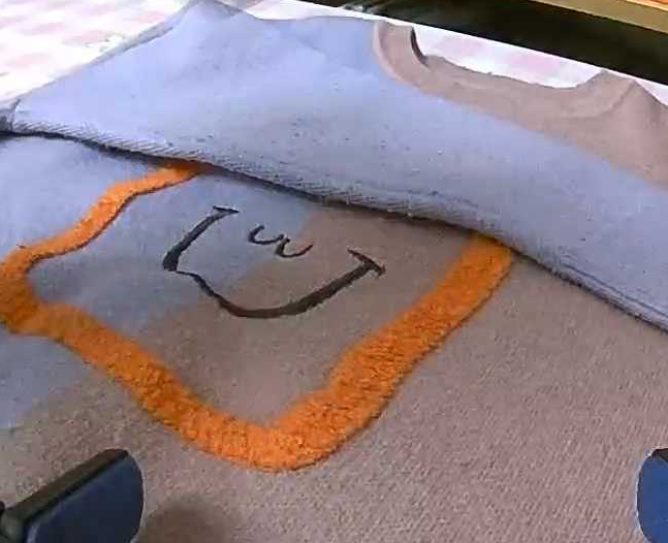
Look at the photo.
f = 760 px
Which is farther away in this picture, pixel (480, 21) or pixel (80, 267)?
Pixel (480, 21) is further away.
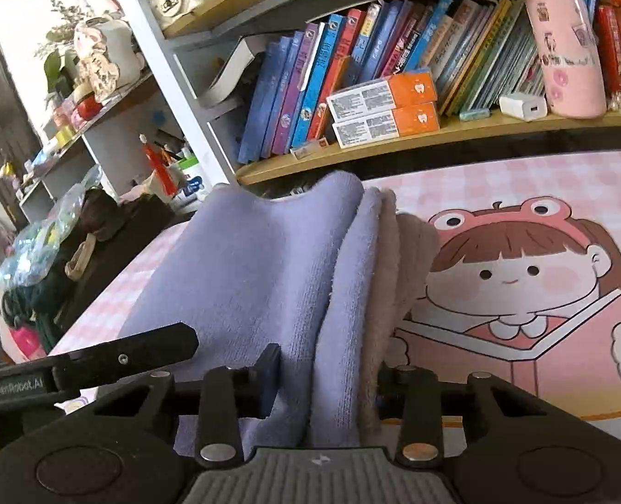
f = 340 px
Which is farther away in this picture, pixel (153, 252) or pixel (377, 125)?
Pixel (153, 252) is further away.
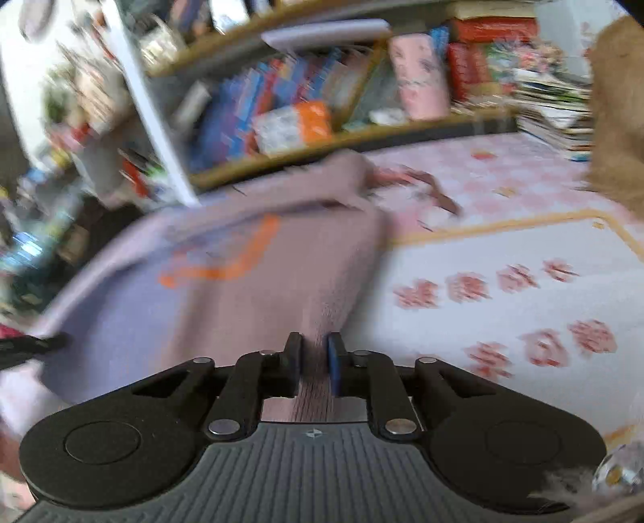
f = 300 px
Which is farther away in this picture, pixel (187, 285) or pixel (447, 53)?
Pixel (447, 53) is further away.
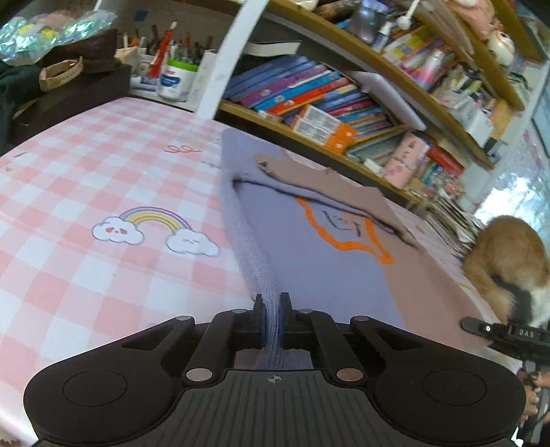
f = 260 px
Which is farther away in this picture, pixel (450, 178) or pixel (362, 43)?
Pixel (450, 178) is further away.
